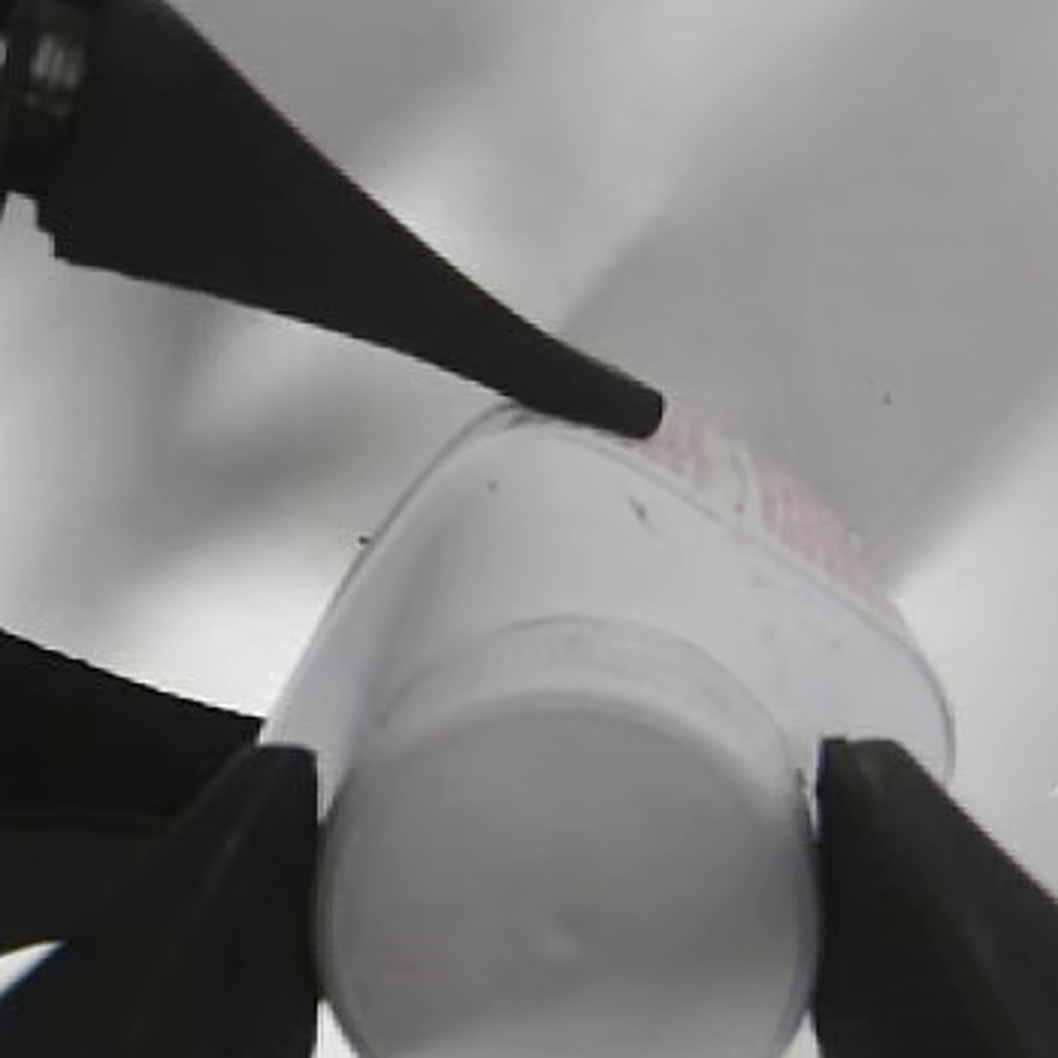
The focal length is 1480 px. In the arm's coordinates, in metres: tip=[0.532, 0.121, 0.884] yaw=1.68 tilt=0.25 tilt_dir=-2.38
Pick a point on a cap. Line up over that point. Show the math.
Cap: pixel (566, 917)
Going straight down, the gripper lands at: (573, 856)
Error right in the picture ≈ 0.001 m
Error up in the picture ≈ 0.001 m
Picture right, in the arm's axes = (cos(yaw), sin(yaw)) = (cos(1.68), sin(1.68)) = (-0.109, 0.994)
Picture up, in the arm's axes = (-sin(yaw), cos(yaw)) = (-0.994, -0.109)
Move = error right × picture right + error up × picture up = 0.001 × (-0.109, 0.994) + 0.001 × (-0.994, -0.109) = (-0.001, 0.001) m
Goal = tip + move = (0.532, 0.121) + (-0.001, 0.001) = (0.531, 0.122) m
Length of the move = √((-0.001)² + 0.001²) = 0.001 m
Lined up before the move (within 0.02 m)? 0.001 < 0.02, so yes
